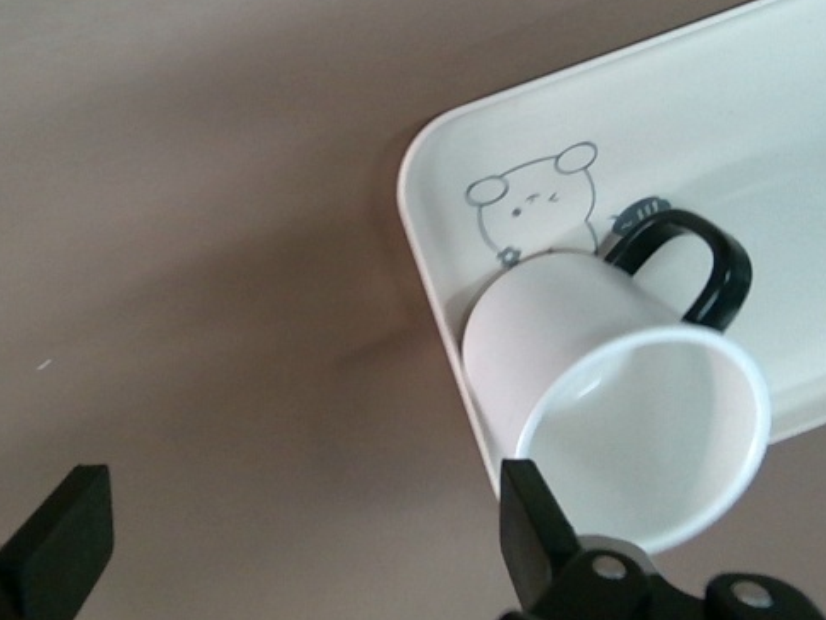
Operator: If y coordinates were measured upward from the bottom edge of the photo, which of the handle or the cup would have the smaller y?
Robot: the cup
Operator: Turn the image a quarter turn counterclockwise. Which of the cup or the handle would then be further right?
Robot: the cup
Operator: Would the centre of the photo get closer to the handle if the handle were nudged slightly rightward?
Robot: no
